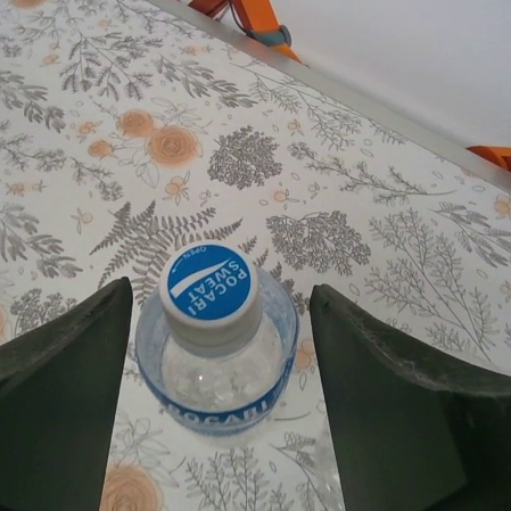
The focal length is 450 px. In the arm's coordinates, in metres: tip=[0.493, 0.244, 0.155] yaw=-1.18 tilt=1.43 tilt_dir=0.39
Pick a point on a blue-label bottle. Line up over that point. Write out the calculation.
Blue-label bottle: pixel (219, 363)
Where the gripper would land: (221, 293)
Error right in the picture ≈ 0.000 m
Error up in the picture ≈ -0.022 m
Picture right, in the arm's axes = (cos(yaw), sin(yaw)) = (cos(-1.18), sin(-1.18)) = (0.381, -0.925)
Picture up, in the arm's axes = (-sin(yaw), cos(yaw)) = (0.925, 0.381)
Move = error right · picture right + error up · picture up = 0.000 · (0.381, -0.925) + (-0.022) · (0.925, 0.381) = (-0.020, -0.008) m
New position = tip + move = (0.493, 0.244) + (-0.020, -0.008) = (0.473, 0.236) m
Length of the move = √((-0.020)² + (-0.008)²) = 0.022 m
Lined up already (within 0.02 m)? 0.022 ≥ 0.02, so no
